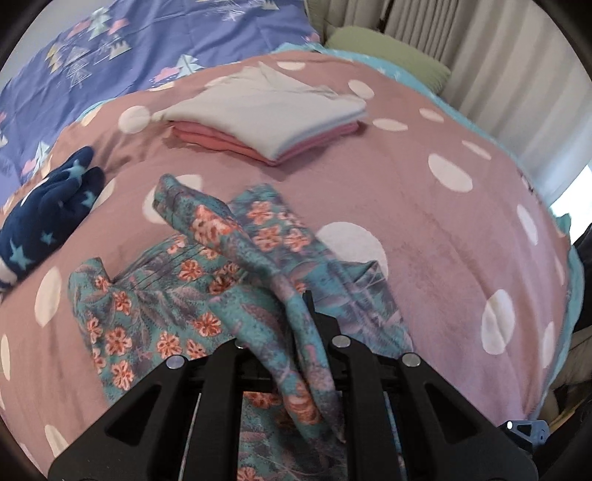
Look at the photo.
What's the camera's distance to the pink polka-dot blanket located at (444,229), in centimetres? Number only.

19.5

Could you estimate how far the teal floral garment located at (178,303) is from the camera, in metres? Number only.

0.138

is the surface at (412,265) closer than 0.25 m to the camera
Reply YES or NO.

YES.

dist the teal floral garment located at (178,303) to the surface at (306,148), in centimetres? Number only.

20.3

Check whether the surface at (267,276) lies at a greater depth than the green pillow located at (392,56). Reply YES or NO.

NO.

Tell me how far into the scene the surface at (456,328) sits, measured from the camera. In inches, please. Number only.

5.9

